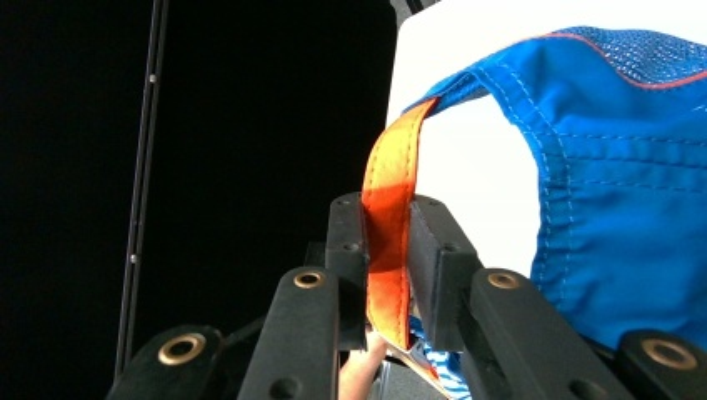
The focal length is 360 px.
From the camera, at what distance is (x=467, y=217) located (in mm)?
512

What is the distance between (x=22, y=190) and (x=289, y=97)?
80.7cm

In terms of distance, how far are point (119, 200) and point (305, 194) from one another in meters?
0.599

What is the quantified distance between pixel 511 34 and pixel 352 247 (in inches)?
19.84

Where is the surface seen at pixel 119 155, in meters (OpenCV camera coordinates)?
(-0.676, -0.127, 1.042)

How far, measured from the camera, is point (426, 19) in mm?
634

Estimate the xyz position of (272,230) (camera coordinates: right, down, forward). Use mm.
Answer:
(-291, 113, 1317)

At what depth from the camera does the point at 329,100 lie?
138.4 centimetres

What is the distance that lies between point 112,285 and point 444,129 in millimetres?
1052

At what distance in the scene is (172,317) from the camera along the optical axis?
116.8 cm

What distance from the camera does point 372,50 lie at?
1469 millimetres

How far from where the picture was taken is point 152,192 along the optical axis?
3.610 ft

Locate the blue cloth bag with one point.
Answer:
(616, 200)

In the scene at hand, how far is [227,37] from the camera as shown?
3.849 feet

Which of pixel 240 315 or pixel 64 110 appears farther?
pixel 240 315

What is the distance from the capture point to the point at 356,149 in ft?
4.814

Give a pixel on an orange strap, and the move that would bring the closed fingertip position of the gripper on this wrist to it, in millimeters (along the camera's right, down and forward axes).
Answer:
[386,250], offset (1, 9, -3)

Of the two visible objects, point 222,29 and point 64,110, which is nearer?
point 64,110

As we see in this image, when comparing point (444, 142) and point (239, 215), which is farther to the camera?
point (239, 215)
